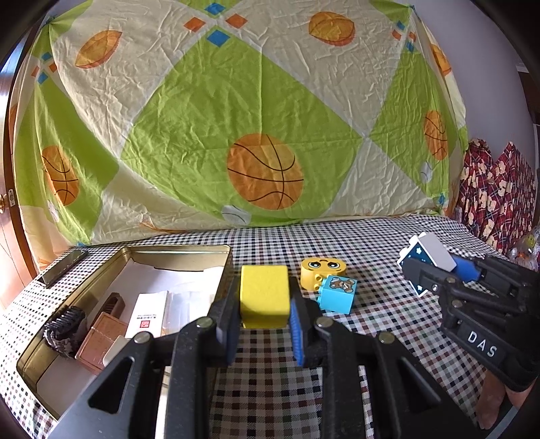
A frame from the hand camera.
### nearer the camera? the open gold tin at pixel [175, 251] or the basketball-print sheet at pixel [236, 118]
The closer one is the open gold tin.

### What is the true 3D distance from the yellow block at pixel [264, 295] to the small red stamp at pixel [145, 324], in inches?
About 6.0 in.

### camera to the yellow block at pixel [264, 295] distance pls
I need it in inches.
Depth: 3.8 in.

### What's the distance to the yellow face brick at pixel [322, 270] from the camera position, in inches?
That's 10.0 in.

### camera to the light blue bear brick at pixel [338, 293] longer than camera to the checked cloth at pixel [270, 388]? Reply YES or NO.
YES

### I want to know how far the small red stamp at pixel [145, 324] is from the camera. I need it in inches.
Roughly 6.6 in from the viewpoint.

